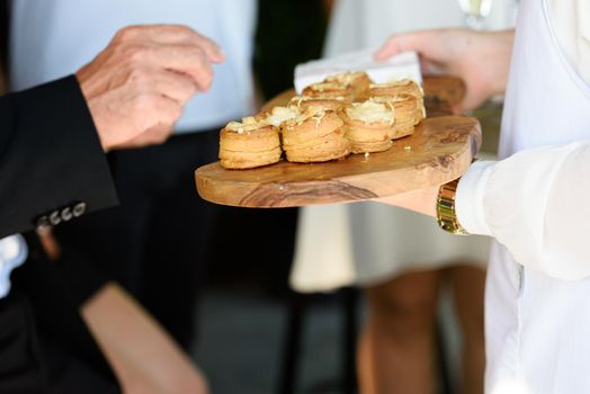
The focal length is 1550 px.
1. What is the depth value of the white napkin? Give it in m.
Approximately 1.82 metres
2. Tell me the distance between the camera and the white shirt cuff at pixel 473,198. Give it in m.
Approximately 1.49 metres
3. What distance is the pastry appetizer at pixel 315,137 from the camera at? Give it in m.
Approximately 1.45 metres
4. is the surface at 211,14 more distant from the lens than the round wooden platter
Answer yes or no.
Yes
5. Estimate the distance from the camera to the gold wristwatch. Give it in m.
Approximately 1.51 metres
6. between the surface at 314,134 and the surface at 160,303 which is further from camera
The surface at 160,303
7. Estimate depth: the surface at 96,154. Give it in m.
Approximately 1.65 metres
